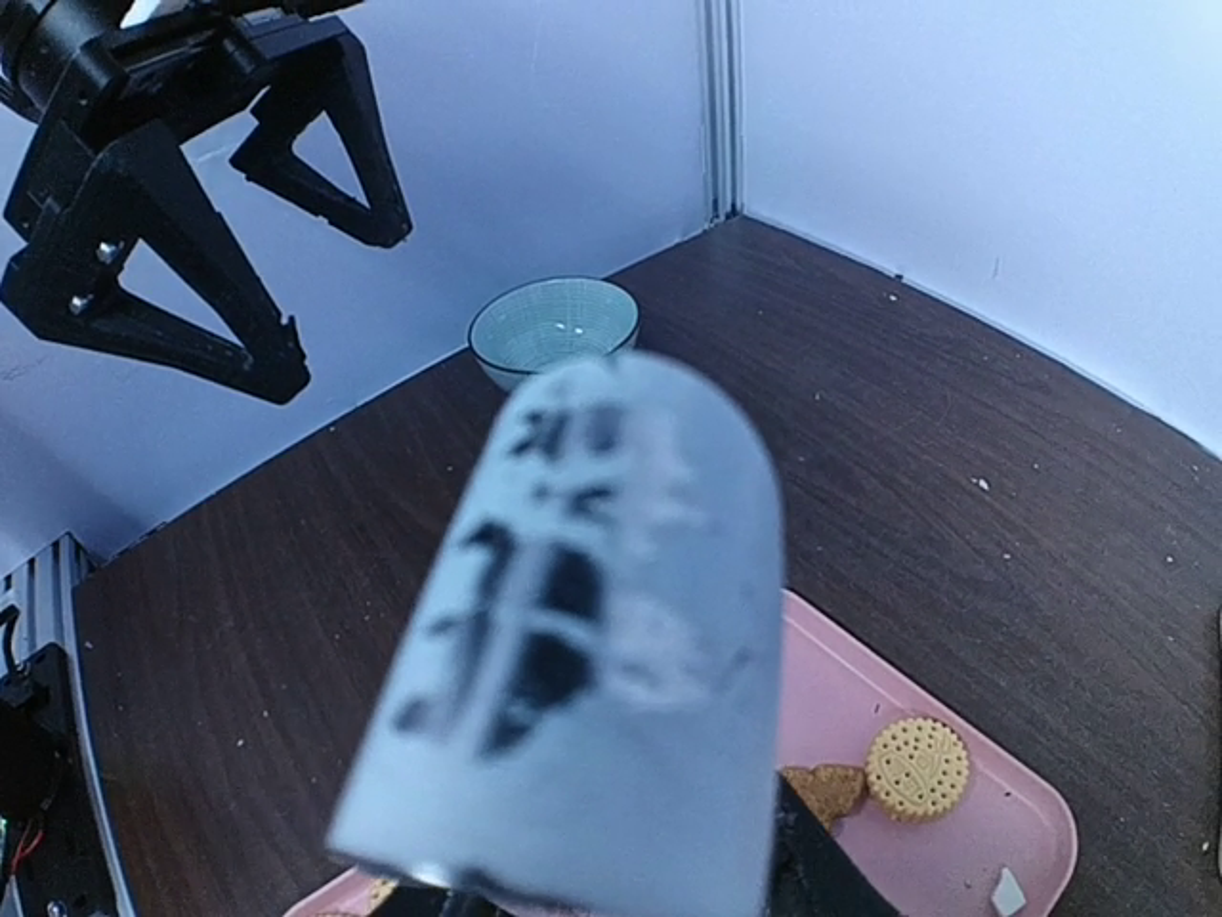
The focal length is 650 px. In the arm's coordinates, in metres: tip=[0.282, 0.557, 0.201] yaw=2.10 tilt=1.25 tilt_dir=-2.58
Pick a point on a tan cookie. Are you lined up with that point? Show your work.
Tan cookie: at (919, 768)
Going straight down, the gripper lands: below the picture
Gap right in the picture ≈ 0.110 m
Gap up in the picture ≈ 0.051 m
Picture right, in the arm's axes = (cos(yaw), sin(yaw)) = (cos(2.10), sin(2.10)) = (-0.505, 0.863)
Picture up, in the arm's axes = (-sin(yaw), cos(yaw)) = (-0.863, -0.505)
Move = gap right × picture right + gap up × picture up = 0.110 × (-0.505, 0.863) + 0.051 × (-0.863, -0.505) = (-0.100, 0.069) m
Target = tip + move = (0.282, 0.557) + (-0.100, 0.069) = (0.182, 0.626) m
Length of the move = √((-0.100)² + 0.069²) = 0.121 m
Lined up (within 0.02 m)? 0.121 ≥ 0.02, so no
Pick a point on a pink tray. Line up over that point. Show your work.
Pink tray: at (936, 870)
Going straight down, the gripper lands: below the picture
Gap right in the picture ≈ 0.112 m
Gap up in the picture ≈ 0.006 m
Picture right, in the arm's axes = (cos(yaw), sin(yaw)) = (cos(2.10), sin(2.10)) = (-0.505, 0.863)
Picture up, in the arm's axes = (-sin(yaw), cos(yaw)) = (-0.863, -0.505)
Move = gap right × picture right + gap up × picture up = 0.112 × (-0.505, 0.863) + 0.006 × (-0.863, -0.505) = (-0.062, 0.094) m
Target = tip + move = (0.282, 0.557) + (-0.062, 0.094) = (0.220, 0.651) m
Length of the move = √((-0.062)² + 0.094²) = 0.113 m
Lined up before the move (within 0.02 m)? 0.113 ≥ 0.02, so no
